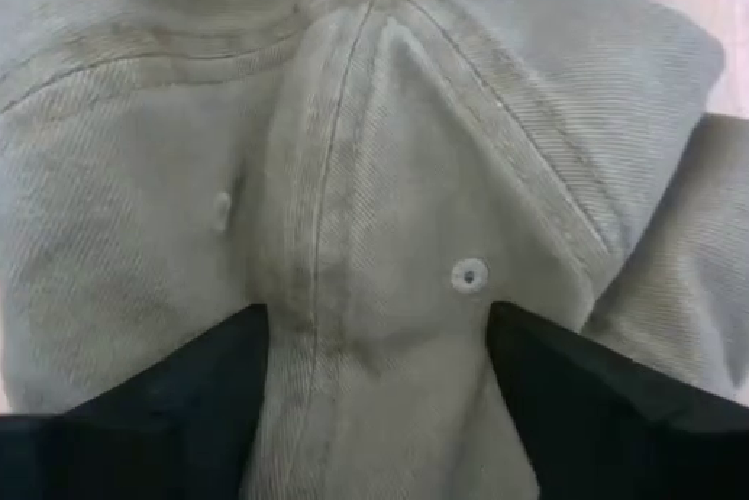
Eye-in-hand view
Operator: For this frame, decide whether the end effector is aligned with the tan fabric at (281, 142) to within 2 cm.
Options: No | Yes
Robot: No
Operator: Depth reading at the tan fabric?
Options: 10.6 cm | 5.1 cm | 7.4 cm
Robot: 10.6 cm
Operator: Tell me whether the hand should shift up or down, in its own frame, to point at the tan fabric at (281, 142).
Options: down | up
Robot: up
